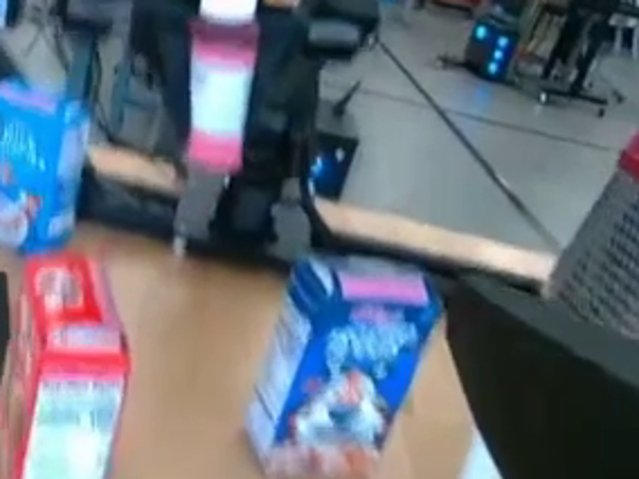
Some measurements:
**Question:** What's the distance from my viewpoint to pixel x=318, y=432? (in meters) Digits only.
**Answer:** 0.433

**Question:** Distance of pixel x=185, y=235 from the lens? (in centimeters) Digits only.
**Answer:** 63.3

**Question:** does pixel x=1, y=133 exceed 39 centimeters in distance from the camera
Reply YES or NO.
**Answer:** YES.

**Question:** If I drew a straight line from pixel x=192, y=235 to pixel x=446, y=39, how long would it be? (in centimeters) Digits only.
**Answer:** 529.0

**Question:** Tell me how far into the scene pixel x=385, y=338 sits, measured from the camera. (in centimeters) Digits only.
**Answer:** 41.9

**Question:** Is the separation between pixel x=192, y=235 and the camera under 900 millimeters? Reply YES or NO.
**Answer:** YES.

